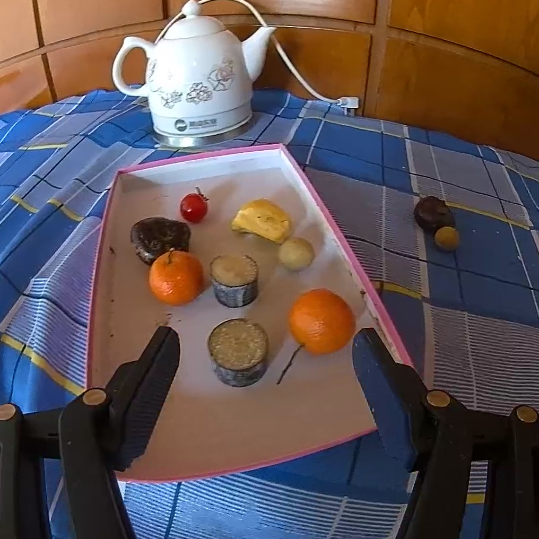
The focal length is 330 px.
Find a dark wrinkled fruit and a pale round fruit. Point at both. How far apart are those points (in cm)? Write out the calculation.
Dark wrinkled fruit: at (156, 236), depth ≈ 24.3 cm
Pale round fruit: at (295, 252), depth ≈ 24.1 cm
Gap across the image ≈ 10.7 cm
Depth gap = 24.3 - 24.1 = 0.2 cm
Straight-line distance = √(gap across the image² + depth gap²) = √(10.7² + 0.2²) = 10.7 cm
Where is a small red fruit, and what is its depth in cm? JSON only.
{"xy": [194, 205], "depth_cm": 28.5}
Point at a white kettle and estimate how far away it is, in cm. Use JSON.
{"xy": [201, 73], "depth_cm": 35.3}
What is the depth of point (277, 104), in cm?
53.0
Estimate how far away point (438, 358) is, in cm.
19.7
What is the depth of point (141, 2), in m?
0.460
